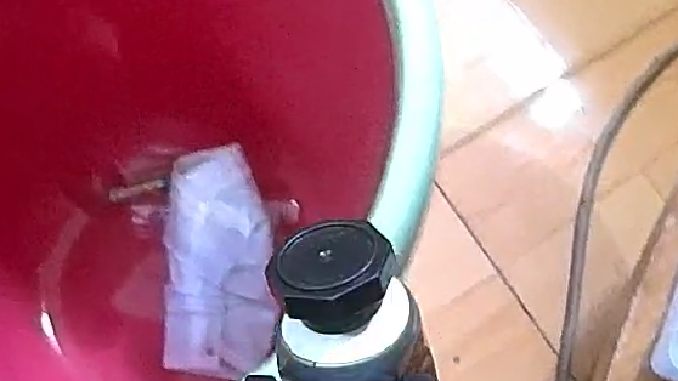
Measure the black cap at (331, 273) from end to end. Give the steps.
True size ~ 1.8 cm
Endpoints: (304, 323), (360, 221)
Size in the image = sqrt((360 - 304)**2 + (323 - 221)**2) = 116 px
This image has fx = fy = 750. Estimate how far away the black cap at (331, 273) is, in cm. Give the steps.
Distance from the camera = focal length * true size / size in the image = 750 * 1.8 / 116 = 11.6 cm
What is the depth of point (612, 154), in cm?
47.1
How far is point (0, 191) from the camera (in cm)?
35.6
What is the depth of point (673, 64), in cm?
49.2
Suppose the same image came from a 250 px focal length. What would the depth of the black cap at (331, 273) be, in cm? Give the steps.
Distance from the camera = focal length * true size / size in the image = 250 * 1.8 / 116 = 3.9 cm
